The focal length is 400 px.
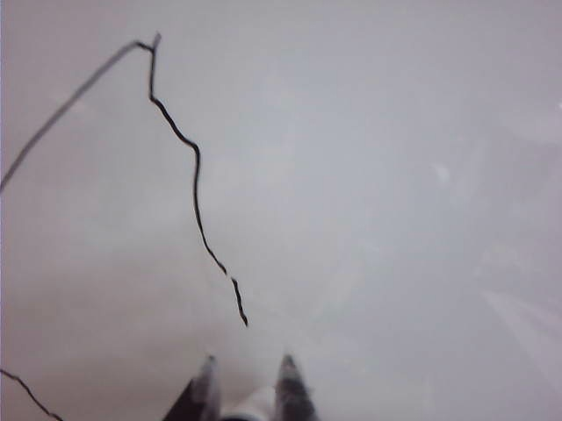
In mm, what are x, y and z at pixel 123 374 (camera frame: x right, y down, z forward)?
(-95, 97, 235)

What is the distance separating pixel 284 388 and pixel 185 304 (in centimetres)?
15.1

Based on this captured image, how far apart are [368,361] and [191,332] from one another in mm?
97

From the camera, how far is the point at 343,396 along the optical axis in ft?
0.66

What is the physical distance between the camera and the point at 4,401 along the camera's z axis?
0.863 ft

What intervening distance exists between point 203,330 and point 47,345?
0.11 metres

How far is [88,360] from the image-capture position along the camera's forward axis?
0.24 m

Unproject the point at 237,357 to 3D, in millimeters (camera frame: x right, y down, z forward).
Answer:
(-26, 80, 217)

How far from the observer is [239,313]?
0.714ft

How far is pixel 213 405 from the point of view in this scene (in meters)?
0.08

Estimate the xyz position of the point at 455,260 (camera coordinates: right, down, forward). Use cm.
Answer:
(7.9, 2.4, 18.8)

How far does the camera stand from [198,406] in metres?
0.08

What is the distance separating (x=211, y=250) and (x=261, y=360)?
6.5cm

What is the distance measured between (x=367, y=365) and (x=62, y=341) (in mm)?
186

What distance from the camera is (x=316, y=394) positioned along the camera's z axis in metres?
0.20

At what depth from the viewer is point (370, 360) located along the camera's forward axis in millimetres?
198

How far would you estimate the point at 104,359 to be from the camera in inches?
9.45
